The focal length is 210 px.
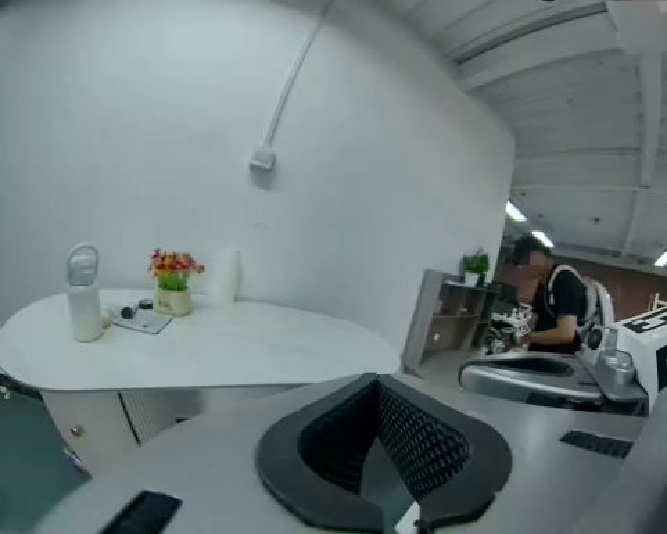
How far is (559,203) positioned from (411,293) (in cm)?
339.4

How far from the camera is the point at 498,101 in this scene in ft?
3.753

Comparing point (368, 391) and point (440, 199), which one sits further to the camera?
point (440, 199)

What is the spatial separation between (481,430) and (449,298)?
1.368 meters

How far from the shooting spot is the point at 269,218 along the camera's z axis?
85.9cm

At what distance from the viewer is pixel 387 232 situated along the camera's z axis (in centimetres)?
106.5

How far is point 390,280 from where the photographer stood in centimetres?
112.1

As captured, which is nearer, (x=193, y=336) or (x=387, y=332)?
(x=193, y=336)

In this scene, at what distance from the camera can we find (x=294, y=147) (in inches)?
32.95

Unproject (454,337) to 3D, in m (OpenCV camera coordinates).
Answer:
(0.886, 0.535, 1.351)

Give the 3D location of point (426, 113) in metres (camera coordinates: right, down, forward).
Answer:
(0.521, -0.940, 1.020)

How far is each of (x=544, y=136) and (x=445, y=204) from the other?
1.553 meters

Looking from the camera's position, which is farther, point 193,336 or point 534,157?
point 534,157

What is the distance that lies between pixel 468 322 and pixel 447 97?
5.374 feet

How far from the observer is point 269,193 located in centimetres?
84.1

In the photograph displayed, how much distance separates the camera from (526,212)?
2.848m

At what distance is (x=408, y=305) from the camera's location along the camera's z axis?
119.9 cm

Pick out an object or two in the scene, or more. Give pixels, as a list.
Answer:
- person (563, 307)
- flower pot (172, 283)
